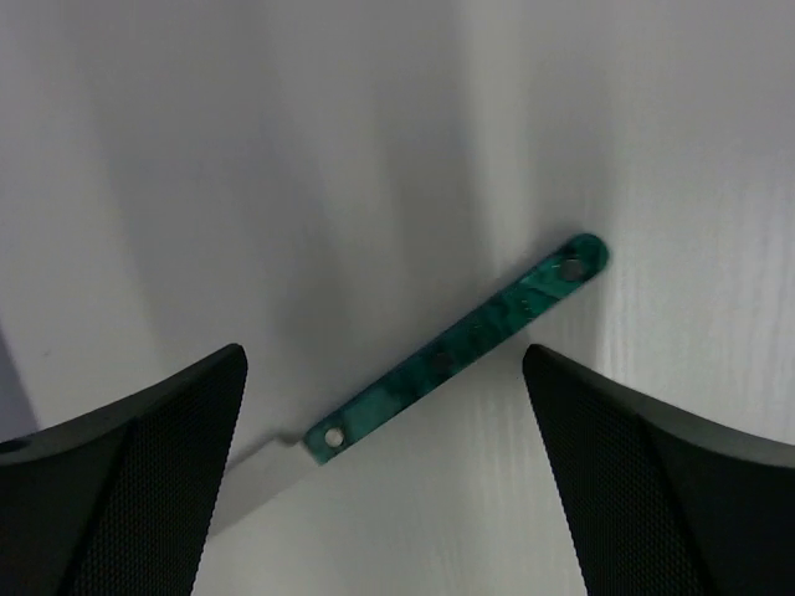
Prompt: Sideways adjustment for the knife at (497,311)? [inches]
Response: 1.3 inches right.

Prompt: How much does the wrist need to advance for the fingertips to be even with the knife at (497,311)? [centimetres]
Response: 1.0 centimetres.

